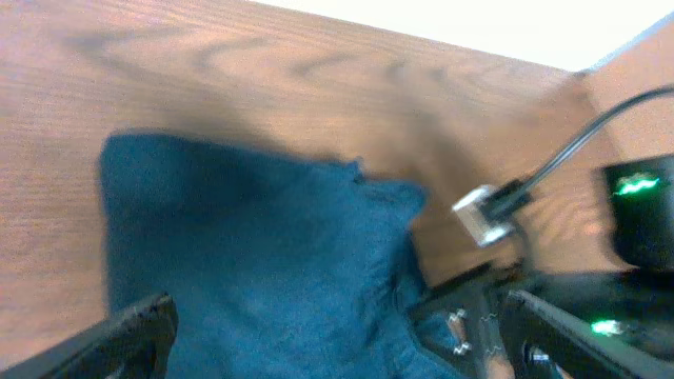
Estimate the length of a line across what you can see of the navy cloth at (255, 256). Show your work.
Physical span ~ 26.7 cm
Edges: (108, 256), (414, 256)
Span in pixels = 414 - 108 = 306 px
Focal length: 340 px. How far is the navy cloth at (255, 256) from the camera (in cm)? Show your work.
Distance from the camera = focal length * physical span / span in pixels = 340 * 26.7 / 306 = 29.7 cm
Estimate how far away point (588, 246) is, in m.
0.511
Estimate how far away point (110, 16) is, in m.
0.308
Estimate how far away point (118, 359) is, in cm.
7.2
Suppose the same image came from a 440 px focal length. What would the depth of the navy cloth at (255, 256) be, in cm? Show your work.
Distance from the camera = focal length * physical span / span in pixels = 440 * 26.7 / 306 = 38.4 cm
